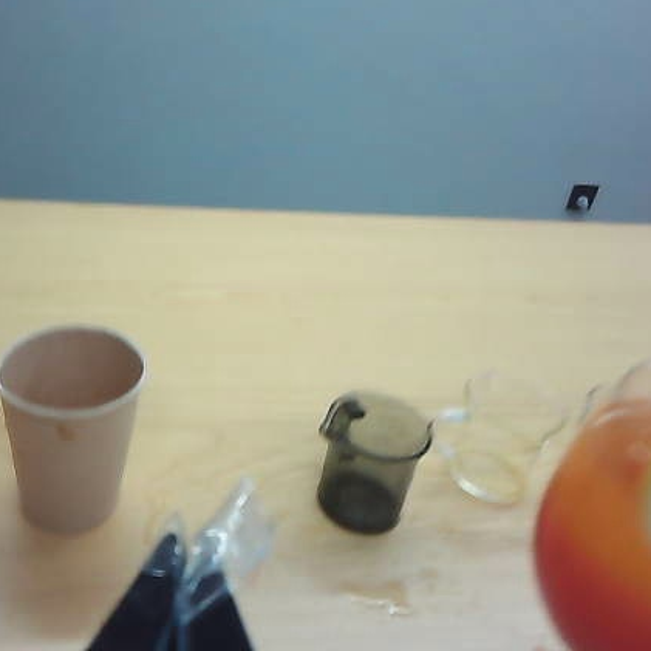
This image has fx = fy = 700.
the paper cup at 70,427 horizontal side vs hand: left
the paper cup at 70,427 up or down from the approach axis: down
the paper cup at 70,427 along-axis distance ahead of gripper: 189 mm
